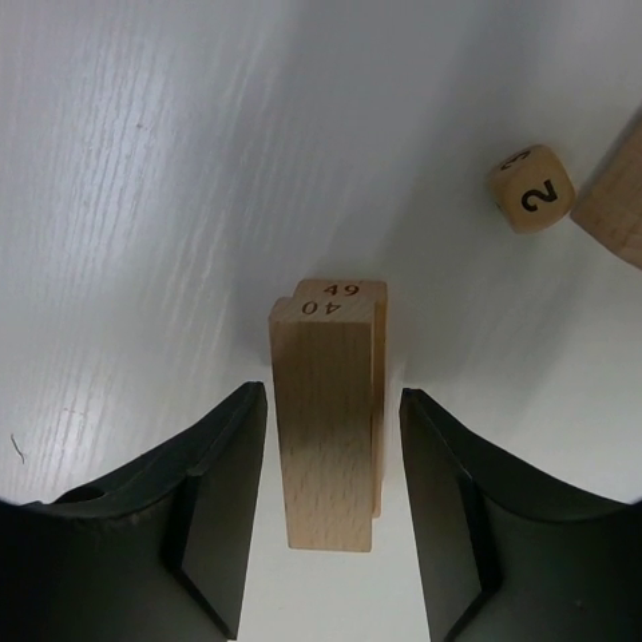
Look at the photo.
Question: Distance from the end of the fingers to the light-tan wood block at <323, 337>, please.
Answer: 0.03m

